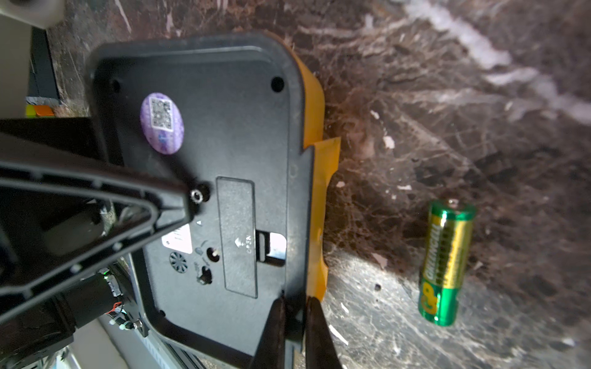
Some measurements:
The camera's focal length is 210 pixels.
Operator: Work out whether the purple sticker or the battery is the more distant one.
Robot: The purple sticker.
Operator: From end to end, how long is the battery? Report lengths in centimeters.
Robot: 4.6 centimetres.
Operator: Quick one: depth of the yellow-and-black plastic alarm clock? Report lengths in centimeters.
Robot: 9.3 centimetres.
